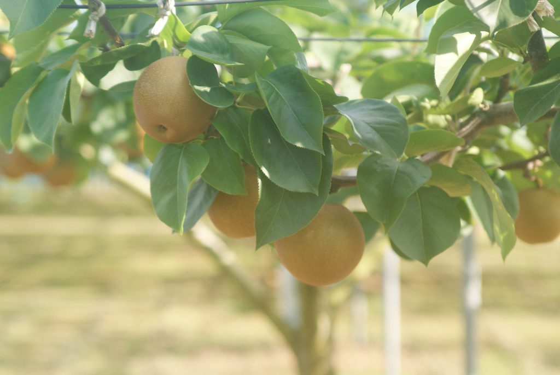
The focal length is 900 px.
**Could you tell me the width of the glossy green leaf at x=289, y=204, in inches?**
2.7

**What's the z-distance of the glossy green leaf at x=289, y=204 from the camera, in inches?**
35.3

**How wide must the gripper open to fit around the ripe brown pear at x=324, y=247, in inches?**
3.7

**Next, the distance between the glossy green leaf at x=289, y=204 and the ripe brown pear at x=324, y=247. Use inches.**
3.9

